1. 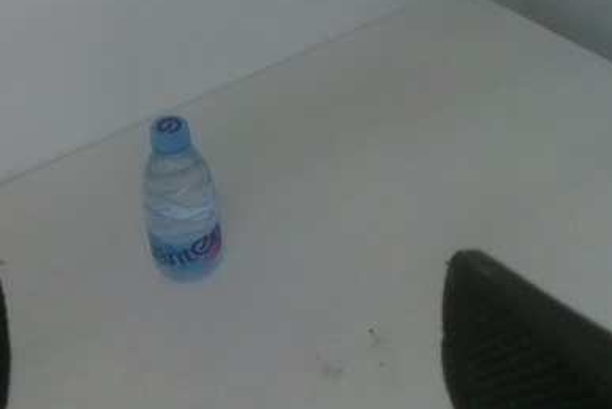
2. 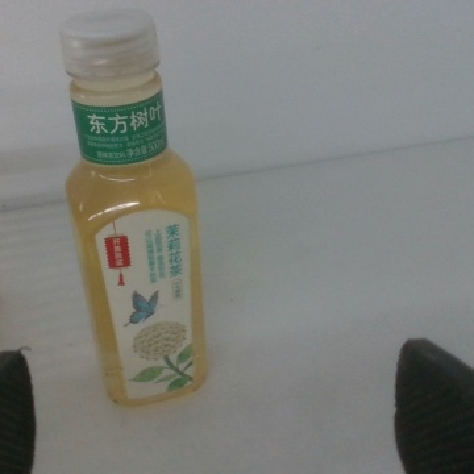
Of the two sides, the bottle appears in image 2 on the left.
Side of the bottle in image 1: left.
